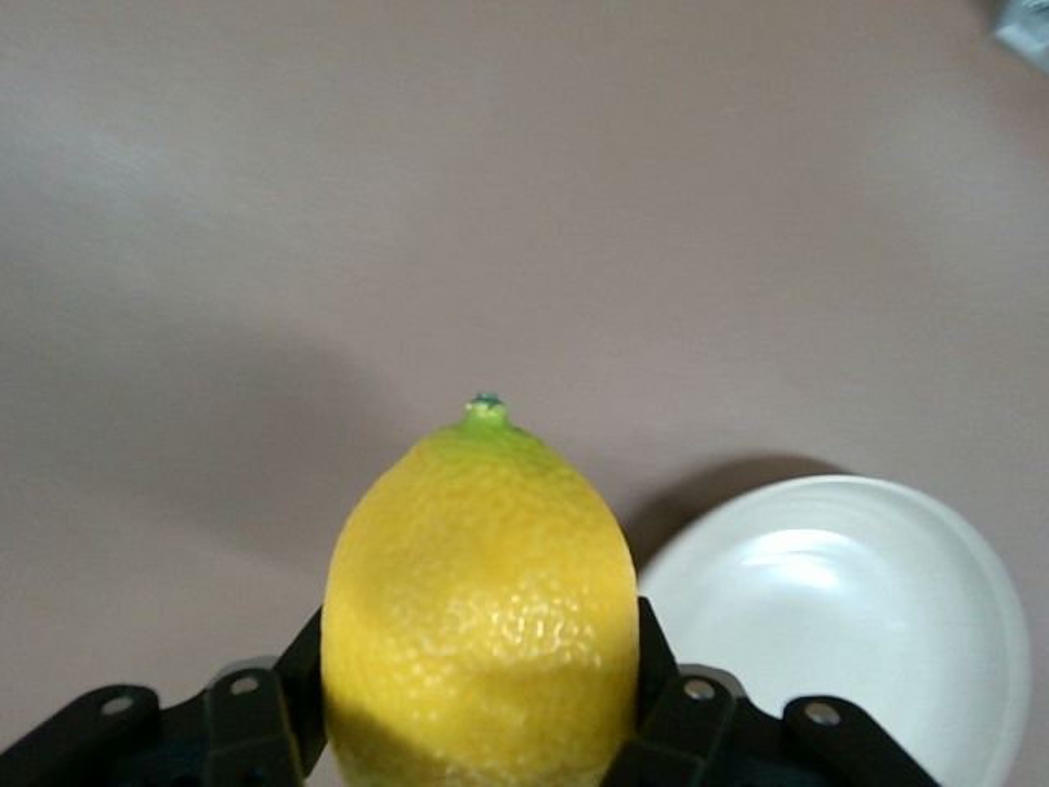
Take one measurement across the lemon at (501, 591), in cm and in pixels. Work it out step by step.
Actual size ≈ 5.6 cm
Edges: (326, 591), (635, 591)
Size in the image = 635 − 326 = 309 px
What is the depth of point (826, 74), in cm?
26.1
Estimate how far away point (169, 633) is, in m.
0.247
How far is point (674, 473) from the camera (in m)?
0.268
